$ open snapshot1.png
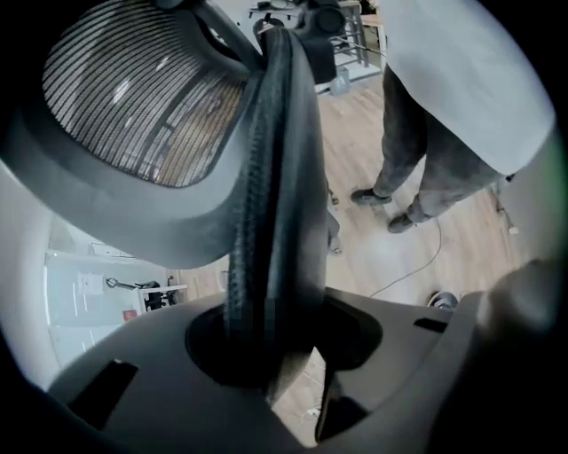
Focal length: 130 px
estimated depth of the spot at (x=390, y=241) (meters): 0.766
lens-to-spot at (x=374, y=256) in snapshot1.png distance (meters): 0.794
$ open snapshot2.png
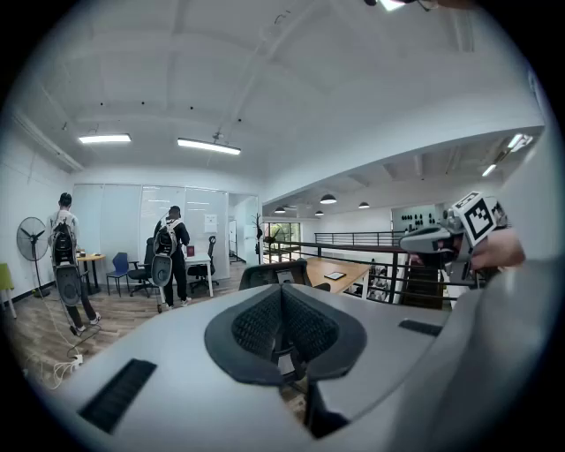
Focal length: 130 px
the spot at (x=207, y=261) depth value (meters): 2.189
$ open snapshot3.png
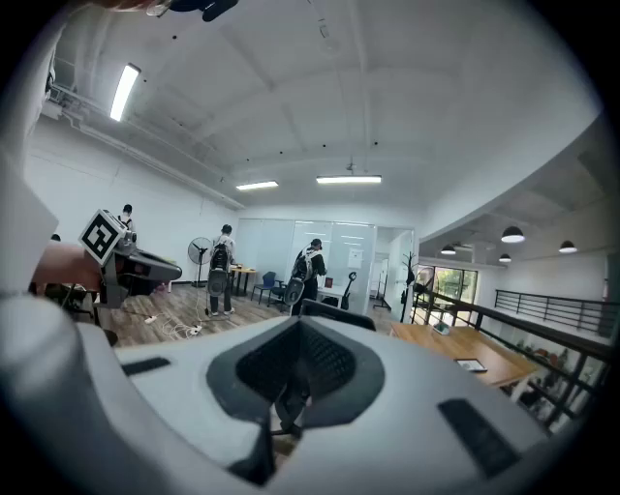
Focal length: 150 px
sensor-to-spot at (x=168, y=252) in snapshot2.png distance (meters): 1.609
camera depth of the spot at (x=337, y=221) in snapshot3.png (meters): 3.538
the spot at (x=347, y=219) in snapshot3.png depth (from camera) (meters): 3.479
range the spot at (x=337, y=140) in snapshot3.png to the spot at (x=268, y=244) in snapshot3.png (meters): 3.072
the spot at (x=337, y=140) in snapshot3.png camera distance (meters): 2.449
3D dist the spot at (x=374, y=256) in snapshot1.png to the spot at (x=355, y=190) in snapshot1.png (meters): 0.500
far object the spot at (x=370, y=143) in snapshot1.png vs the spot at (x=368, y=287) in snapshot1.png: spot at (x=370, y=143) in snapshot1.png
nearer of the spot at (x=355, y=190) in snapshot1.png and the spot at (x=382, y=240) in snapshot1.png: spot at (x=382, y=240) in snapshot1.png
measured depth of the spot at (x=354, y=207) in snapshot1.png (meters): 0.903
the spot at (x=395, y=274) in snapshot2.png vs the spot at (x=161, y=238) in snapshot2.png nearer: spot at (x=395, y=274) in snapshot2.png
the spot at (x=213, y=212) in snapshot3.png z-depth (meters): 3.946
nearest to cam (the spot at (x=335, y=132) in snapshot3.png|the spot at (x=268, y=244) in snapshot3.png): spot at (x=335, y=132) in snapshot3.png
